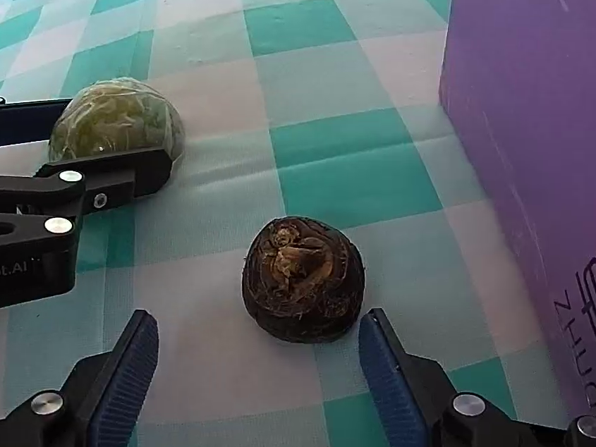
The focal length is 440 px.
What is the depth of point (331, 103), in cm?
18.6
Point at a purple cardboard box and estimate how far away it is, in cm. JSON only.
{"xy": [583, 51], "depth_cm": 6.6}
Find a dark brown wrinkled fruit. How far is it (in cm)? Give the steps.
Location: (301, 280)
Opposite edges: (297, 341), (309, 218)
Size in pixels = √((309 - 297)² + (341 - 218)²) = 124 px
True size ≈ 3.6 cm
Depth = focal length × true size / size in pixels = 440 × 3.6 / 124 = 12.8 cm
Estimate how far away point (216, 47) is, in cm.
22.6
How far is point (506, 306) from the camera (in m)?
0.122
